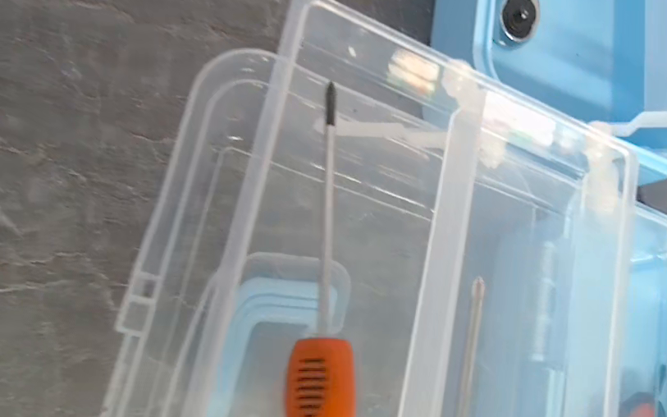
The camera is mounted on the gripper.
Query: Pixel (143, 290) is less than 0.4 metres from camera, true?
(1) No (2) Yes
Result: 2
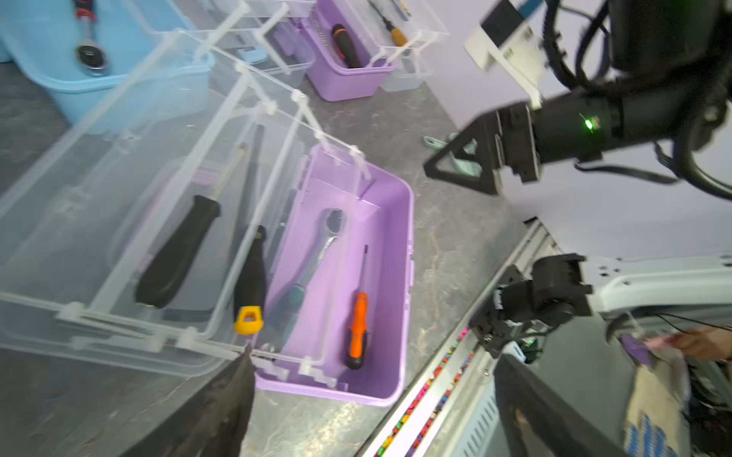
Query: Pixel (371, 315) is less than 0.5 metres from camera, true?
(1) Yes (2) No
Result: 1
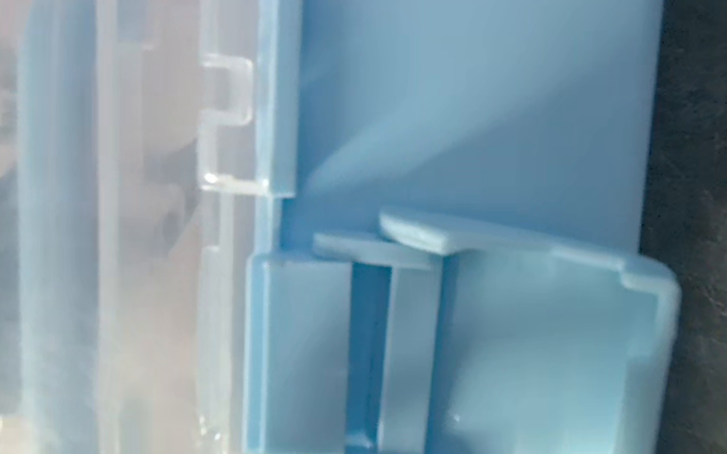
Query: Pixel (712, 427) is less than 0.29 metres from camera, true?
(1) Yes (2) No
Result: 1
